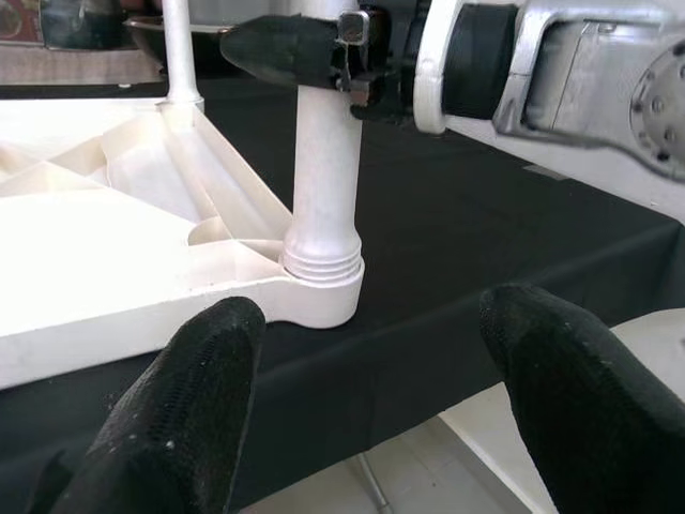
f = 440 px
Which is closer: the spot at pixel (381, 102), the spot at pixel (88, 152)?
spot at pixel (381, 102)
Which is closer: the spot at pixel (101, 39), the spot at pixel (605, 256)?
spot at pixel (605, 256)
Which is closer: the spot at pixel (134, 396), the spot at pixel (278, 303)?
spot at pixel (134, 396)
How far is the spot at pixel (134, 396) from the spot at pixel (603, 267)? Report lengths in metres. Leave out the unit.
0.445
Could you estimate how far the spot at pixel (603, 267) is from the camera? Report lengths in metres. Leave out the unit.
0.415
